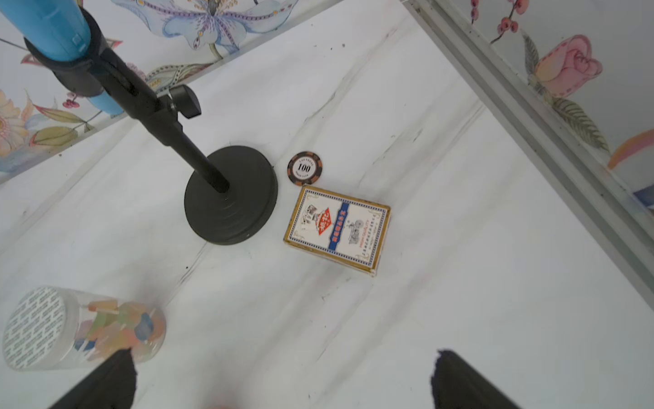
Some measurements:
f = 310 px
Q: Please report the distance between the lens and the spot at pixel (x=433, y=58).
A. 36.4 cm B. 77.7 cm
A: A
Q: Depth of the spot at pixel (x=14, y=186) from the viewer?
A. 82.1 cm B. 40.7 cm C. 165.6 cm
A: B
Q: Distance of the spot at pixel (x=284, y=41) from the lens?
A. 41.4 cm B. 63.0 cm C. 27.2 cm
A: A
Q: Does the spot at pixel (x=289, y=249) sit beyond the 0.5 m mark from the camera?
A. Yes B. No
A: B
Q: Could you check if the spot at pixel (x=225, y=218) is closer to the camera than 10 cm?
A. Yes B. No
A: B
